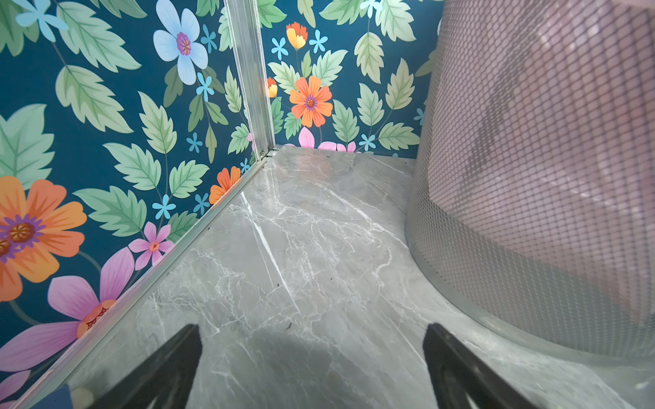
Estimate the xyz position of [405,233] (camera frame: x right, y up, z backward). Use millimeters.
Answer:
(108, -30, -273)

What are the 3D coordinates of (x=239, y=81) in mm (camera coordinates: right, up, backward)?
(-135, 213, -414)

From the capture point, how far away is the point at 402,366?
171 mm

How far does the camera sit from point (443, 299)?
209mm

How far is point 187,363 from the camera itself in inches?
3.36

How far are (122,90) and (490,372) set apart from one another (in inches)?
14.20

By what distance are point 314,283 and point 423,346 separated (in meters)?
0.142

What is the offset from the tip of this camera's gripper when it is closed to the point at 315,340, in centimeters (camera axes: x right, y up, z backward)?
(0.1, -5.1, -9.3)

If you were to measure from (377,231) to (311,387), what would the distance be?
6.59 inches

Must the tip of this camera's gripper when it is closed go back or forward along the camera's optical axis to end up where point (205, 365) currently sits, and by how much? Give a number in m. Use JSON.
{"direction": "forward", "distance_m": 0.082}

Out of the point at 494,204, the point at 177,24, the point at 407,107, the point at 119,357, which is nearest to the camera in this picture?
the point at 494,204

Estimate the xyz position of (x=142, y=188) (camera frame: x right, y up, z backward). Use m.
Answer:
(-0.213, 0.022, -0.284)

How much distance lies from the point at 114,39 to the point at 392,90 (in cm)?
37.4

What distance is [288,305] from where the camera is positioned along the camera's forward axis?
0.212 metres

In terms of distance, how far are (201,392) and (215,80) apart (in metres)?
0.381

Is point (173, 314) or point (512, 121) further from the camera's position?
point (173, 314)

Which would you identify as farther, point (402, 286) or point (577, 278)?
point (402, 286)

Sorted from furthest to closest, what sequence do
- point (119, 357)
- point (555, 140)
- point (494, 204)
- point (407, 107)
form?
point (407, 107) > point (119, 357) > point (494, 204) > point (555, 140)

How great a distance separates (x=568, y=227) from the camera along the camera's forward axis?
120 millimetres

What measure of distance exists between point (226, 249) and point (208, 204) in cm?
14.7

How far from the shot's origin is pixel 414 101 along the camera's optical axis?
389mm

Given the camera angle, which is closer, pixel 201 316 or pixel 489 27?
pixel 489 27

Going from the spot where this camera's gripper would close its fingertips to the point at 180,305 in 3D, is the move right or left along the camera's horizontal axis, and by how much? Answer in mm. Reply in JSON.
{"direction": "left", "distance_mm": 126}

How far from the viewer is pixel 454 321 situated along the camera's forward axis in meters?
0.193

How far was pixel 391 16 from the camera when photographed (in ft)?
1.117

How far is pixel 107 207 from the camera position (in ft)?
0.827

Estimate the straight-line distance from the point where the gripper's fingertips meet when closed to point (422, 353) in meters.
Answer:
0.130
